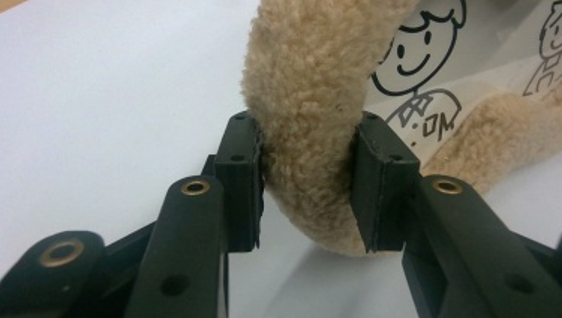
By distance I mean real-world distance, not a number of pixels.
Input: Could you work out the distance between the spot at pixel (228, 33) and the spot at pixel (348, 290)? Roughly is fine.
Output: 19 cm
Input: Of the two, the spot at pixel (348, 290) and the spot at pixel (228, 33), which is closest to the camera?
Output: the spot at pixel (348, 290)
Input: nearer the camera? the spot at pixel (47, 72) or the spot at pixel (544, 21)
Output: the spot at pixel (544, 21)
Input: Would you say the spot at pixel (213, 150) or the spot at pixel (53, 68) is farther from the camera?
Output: the spot at pixel (53, 68)
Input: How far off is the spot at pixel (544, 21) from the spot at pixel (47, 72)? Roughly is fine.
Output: 28 cm
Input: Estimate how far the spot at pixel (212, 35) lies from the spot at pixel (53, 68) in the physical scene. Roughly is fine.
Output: 11 cm
